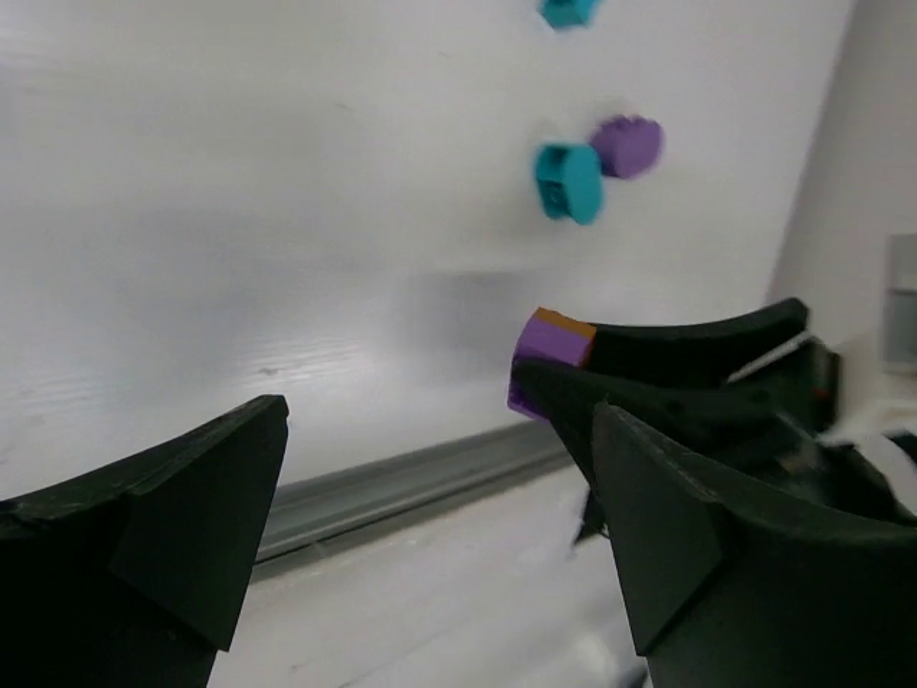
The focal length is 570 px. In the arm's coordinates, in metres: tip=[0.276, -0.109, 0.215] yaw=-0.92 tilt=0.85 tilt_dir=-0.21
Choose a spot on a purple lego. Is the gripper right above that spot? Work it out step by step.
Purple lego: pixel (625, 142)
Going straight down, the gripper lands at: (195, 273)
Error right in the image ~ 0.318 m
Error up in the image ~ 0.062 m
Image right, in the arm's axes = (cos(yaw), sin(yaw)) = (cos(-0.92), sin(-0.92)) = (0.606, -0.796)
Image up, in the arm's axes = (-sin(yaw), cos(yaw)) = (0.796, 0.606)
Move = error right * image right + error up * image up = 0.318 * (0.606, -0.796) + 0.062 * (0.796, 0.606) = (0.242, -0.216) m
New position = tip + move = (0.276, -0.109) + (0.242, -0.216) = (0.518, -0.325) m
Length of the move = sqrt(0.242**2 + (-0.216)**2) = 0.324 m
Lined up (within 0.02 m)? 0.324 >= 0.02, so no
